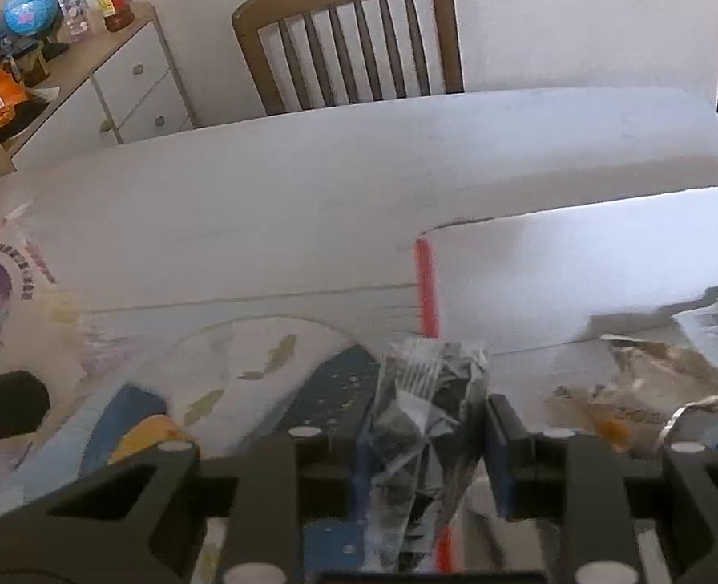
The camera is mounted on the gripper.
How far is it from the patterned mat @ (255, 386) over to the side cabinet @ (127, 97)? 97.3 cm.
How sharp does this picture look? It is rather soft and hazy, with fine details smeared.
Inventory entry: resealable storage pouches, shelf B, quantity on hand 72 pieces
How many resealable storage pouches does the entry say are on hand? The entry lists 72 pieces on hand.
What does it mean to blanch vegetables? Boil briefly, then chill in ice water.
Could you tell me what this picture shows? A robot gripper holds a crinkly, shiny packet over a pale table with other wrappers and a patterned surface, with a wooden chair and a white-drawered cabinet behind.
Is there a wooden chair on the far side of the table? Yes, there is.
